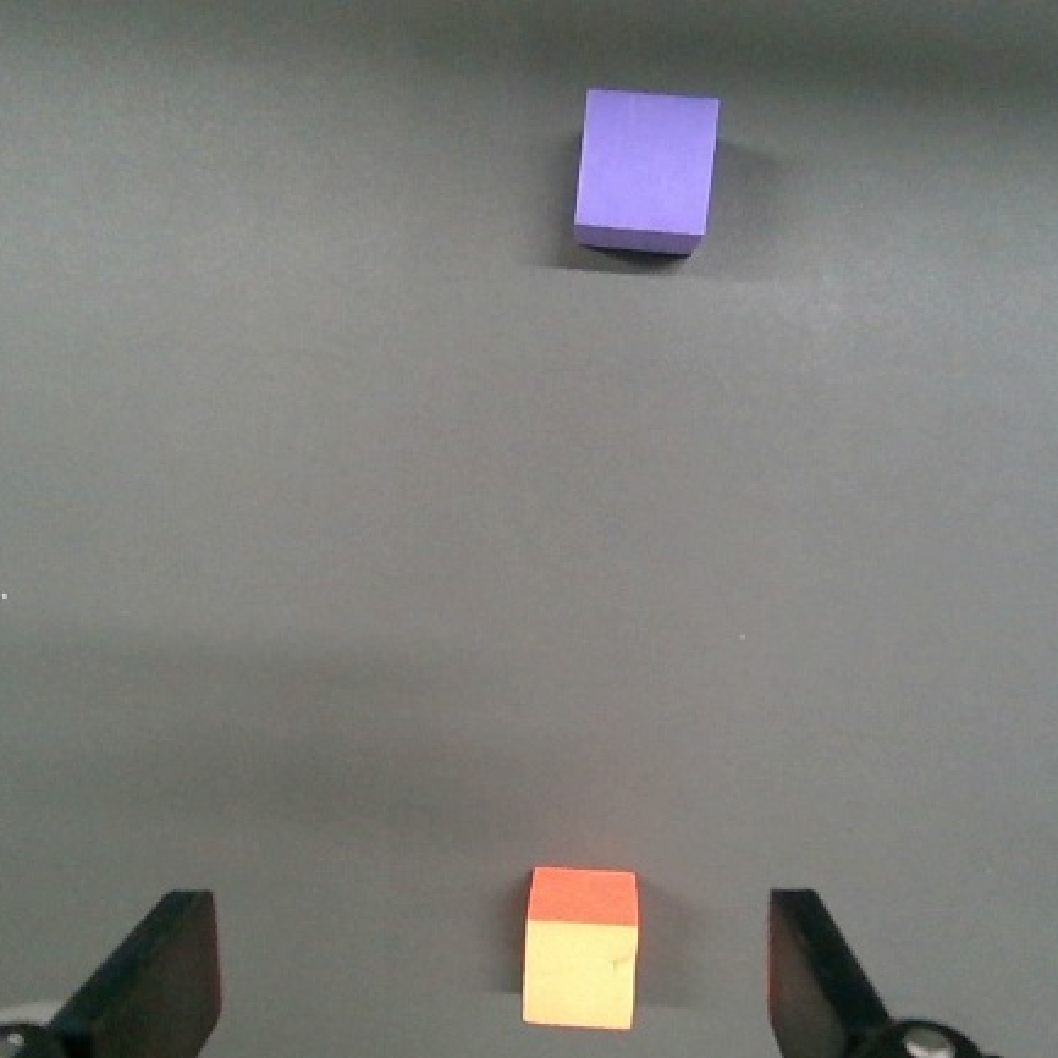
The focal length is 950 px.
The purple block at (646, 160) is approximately 6.0 centimetres in width.
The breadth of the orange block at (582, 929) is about 5.9 centimetres.
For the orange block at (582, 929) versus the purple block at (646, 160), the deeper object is the orange block.
